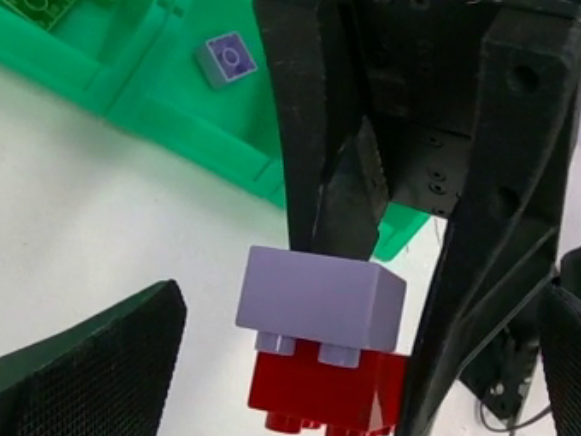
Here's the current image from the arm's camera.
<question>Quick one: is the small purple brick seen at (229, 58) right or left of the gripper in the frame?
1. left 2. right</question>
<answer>1.</answer>
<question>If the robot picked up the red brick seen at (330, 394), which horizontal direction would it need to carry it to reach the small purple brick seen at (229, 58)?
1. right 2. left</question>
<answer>2.</answer>
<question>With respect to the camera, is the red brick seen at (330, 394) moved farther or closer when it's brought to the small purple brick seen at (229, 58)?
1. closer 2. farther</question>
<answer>2.</answer>
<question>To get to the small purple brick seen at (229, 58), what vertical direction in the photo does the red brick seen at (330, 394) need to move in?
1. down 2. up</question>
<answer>2.</answer>
